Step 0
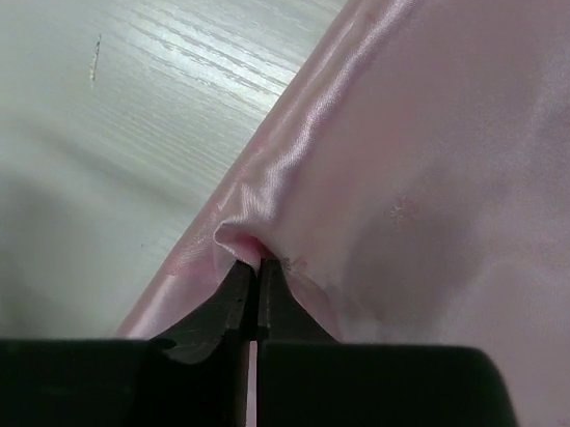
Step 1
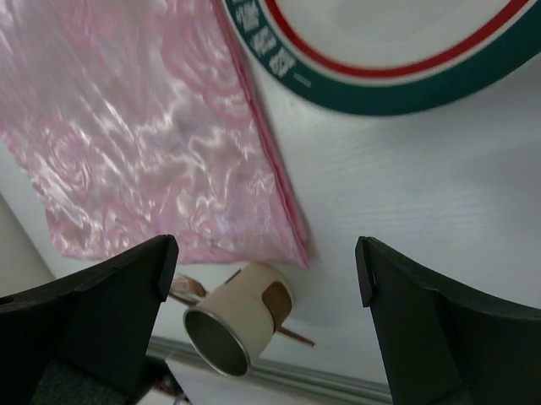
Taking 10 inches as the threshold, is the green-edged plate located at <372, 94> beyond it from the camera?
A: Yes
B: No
B
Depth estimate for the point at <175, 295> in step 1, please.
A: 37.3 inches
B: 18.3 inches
B
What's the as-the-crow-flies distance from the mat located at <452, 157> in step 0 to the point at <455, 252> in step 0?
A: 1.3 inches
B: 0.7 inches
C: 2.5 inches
A
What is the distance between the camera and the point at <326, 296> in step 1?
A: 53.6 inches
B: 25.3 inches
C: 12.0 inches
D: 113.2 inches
C
